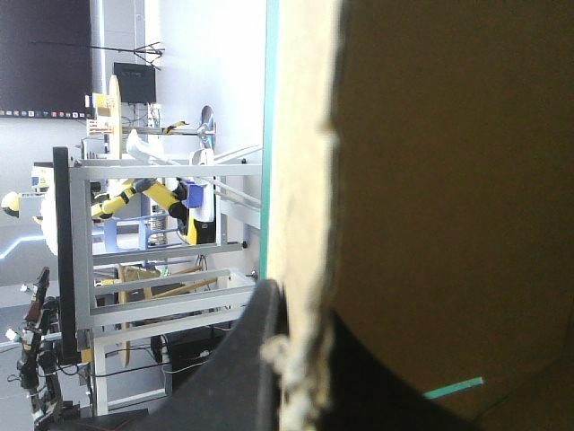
> Point (243, 57) is how far from the camera (metres)?
3.07 m or so.
> How far do you reckon point (62, 336) is from point (243, 57) (metres)?
About 2.11 m apart.
> how far away is point (20, 208) from point (333, 347)
Give it in metres.
~3.32 m
> Does point (20, 208) lie farther from the camera than point (139, 151)? (yes/no)
yes
> What's the depth of point (84, 329) in this frame (metres)?
Estimated at 1.78 m.
